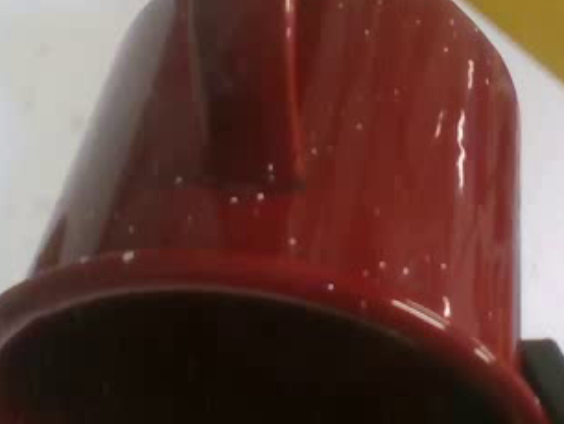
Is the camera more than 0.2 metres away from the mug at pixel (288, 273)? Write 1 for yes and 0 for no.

0

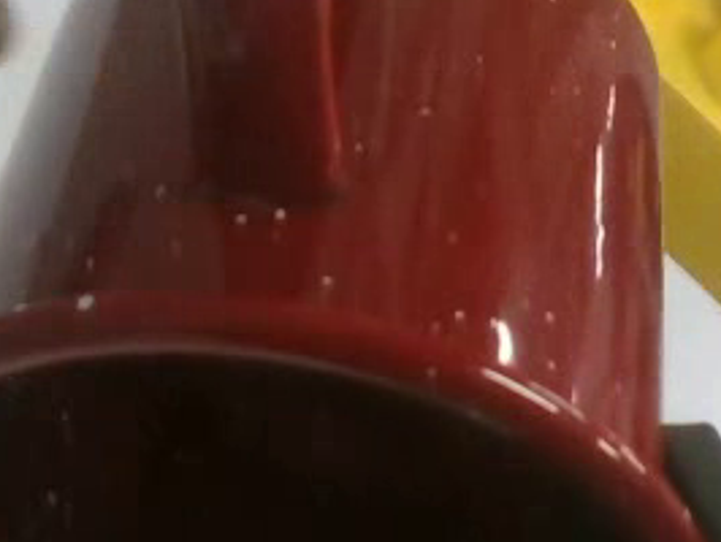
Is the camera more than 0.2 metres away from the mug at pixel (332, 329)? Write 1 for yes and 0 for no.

0

